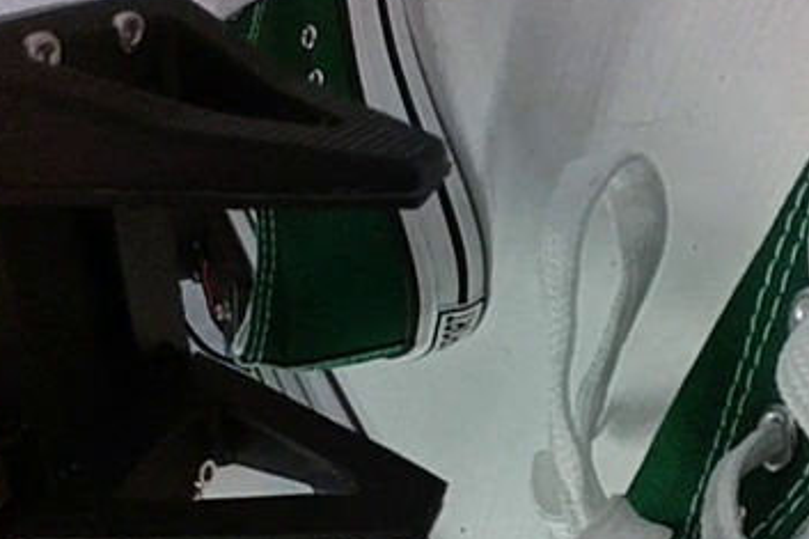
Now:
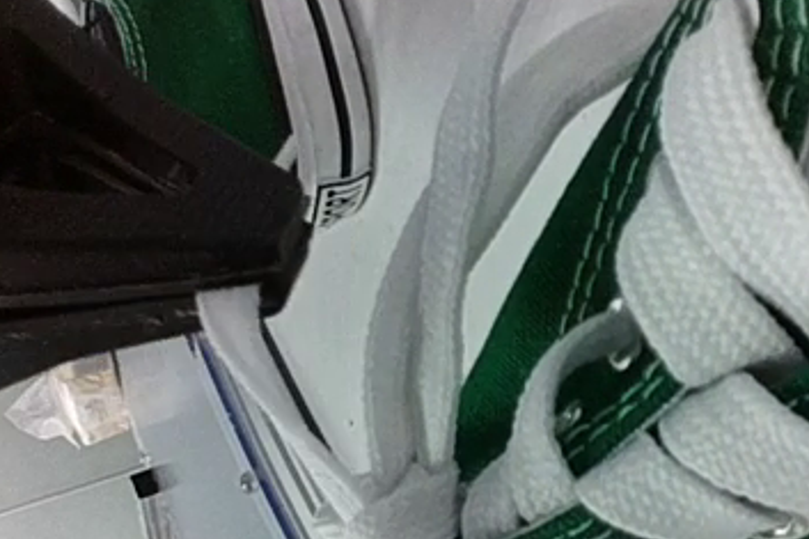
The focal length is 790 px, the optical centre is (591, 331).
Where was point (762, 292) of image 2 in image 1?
out of view
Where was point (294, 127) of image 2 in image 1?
[414, 257]
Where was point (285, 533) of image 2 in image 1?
out of view
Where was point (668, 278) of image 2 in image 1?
out of view
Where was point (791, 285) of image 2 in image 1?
out of view
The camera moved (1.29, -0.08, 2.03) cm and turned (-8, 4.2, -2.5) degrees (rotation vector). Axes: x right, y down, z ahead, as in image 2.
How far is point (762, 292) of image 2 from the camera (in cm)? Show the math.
Same point in image 1: out of view, so can't triangulate
Depth by eye ≈ 6.6 cm
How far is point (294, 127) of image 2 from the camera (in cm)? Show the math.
Same point in image 1: (414, 257)
Lens distortion: too large to triangulate
Depth by eye ≈ 19.7 cm
